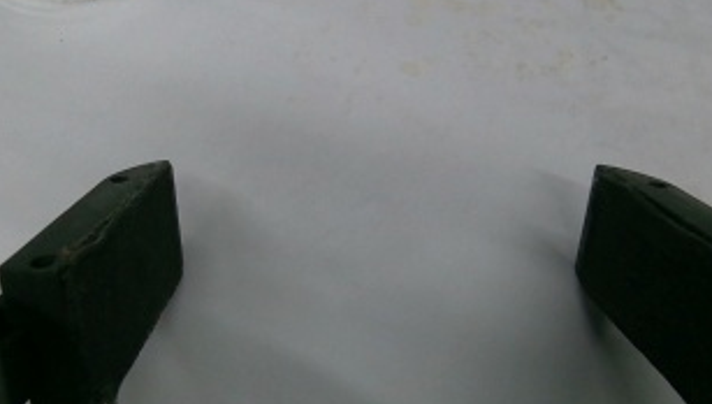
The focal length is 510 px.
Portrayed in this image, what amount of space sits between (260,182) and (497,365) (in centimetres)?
5.9

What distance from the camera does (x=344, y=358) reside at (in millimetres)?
94

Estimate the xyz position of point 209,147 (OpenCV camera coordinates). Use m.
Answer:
(-0.033, -0.012, 0.111)

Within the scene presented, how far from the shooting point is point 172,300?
0.319 feet

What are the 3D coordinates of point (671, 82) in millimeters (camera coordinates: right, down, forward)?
(78, -30, 126)

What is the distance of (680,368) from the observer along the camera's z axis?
2.82 inches

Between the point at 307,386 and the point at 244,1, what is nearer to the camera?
the point at 307,386

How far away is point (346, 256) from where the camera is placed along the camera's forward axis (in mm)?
102

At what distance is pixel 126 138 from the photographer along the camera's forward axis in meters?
0.111

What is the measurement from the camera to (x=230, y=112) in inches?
4.52

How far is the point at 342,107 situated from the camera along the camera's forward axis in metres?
0.117

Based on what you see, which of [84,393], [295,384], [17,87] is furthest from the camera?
[17,87]

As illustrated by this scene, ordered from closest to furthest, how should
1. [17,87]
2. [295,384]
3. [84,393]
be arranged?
1. [84,393]
2. [295,384]
3. [17,87]

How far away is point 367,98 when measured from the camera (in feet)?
0.389

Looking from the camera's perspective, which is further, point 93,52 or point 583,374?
point 93,52

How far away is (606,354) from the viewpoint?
0.320 ft

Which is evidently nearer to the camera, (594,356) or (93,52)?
(594,356)

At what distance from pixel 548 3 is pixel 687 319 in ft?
0.310

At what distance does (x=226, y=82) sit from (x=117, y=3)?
0.132 feet

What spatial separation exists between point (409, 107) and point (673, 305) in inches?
2.62

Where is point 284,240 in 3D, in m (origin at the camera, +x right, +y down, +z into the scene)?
(-0.015, 0.008, 0.103)
